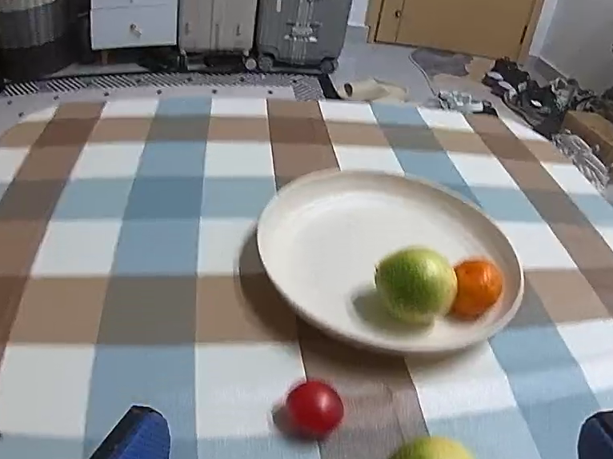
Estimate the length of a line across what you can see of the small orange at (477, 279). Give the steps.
True span ~ 4.3 cm
Edge pixels: (474, 320), (480, 258)
Span in the image = sqrt((480 - 474)**2 + (320 - 258)**2) = 62 px
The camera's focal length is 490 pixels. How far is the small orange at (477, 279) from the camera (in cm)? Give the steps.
Distance from the camera = focal length * true span / span in the image = 490 * 4.3 / 62 = 34.0 cm
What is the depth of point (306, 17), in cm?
164.7
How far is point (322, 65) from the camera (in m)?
1.81
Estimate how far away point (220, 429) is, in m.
0.25
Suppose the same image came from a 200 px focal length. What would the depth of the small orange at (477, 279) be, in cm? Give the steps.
Distance from the camera = focal length * true span / span in the image = 200 * 4.3 / 62 = 13.9 cm
